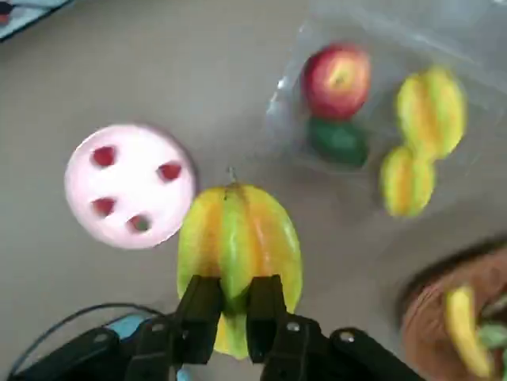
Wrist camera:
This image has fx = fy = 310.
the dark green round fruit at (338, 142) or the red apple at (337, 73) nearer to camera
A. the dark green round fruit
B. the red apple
B
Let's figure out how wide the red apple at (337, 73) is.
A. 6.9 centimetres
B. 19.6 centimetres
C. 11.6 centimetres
A
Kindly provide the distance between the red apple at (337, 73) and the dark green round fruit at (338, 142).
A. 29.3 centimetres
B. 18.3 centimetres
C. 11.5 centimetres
C
